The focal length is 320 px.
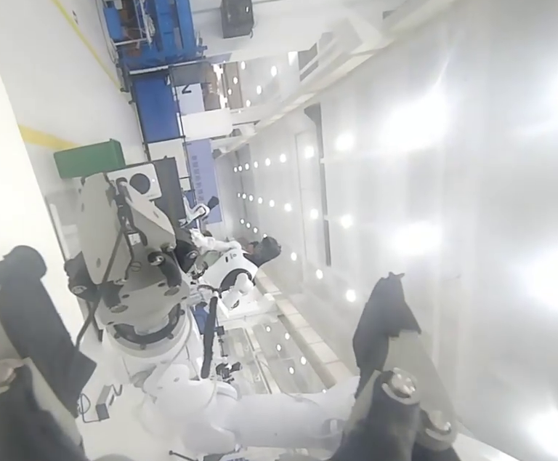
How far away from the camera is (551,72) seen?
9.170 ft

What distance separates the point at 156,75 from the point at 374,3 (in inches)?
133.88

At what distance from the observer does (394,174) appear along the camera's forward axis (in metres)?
4.654

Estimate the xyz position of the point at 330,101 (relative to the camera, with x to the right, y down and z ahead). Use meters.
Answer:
(0.738, -2.064, 5.936)

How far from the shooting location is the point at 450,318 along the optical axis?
4.144 meters

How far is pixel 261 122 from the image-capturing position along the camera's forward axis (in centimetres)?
696.3

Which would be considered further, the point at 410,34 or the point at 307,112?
the point at 307,112

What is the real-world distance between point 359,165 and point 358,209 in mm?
667

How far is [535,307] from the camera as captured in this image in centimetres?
307.0

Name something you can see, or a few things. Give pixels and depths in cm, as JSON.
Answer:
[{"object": "green bin", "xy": [88, 159], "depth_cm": 222.0}]

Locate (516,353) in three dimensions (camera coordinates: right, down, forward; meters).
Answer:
(2.161, 1.192, 3.435)

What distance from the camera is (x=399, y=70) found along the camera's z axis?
15.021 feet

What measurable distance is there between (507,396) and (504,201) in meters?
1.969

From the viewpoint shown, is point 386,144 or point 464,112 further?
point 386,144

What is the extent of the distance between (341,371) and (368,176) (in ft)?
10.943

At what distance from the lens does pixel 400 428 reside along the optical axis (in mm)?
77

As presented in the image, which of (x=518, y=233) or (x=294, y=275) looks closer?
(x=518, y=233)

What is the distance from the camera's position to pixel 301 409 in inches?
18.83
